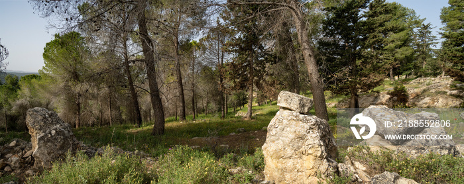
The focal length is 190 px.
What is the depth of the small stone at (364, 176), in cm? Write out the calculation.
Opposite edges: (355, 169), (370, 181)
True span ≈ 38.7 cm
Span in the image = √((370 − 355)² + (181 − 169)²) = 19 px
Distance = focal length × true span ÷ span in the image = 190 × 38.7 ÷ 19 = 387.0 cm
